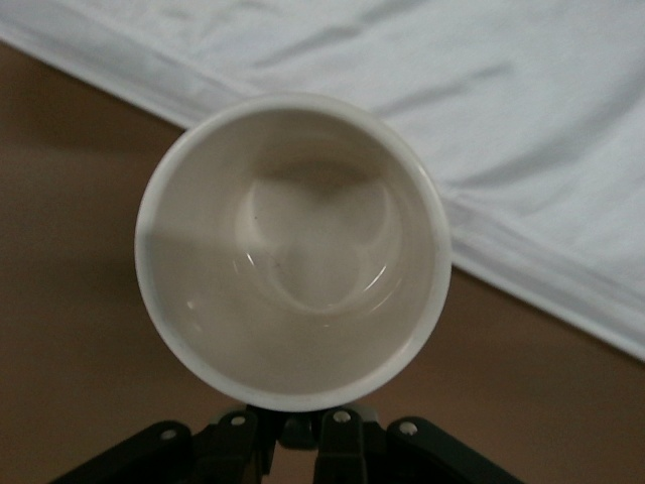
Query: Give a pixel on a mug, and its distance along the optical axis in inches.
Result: (292, 252), 8 in
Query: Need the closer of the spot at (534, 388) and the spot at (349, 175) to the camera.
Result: The spot at (349, 175).
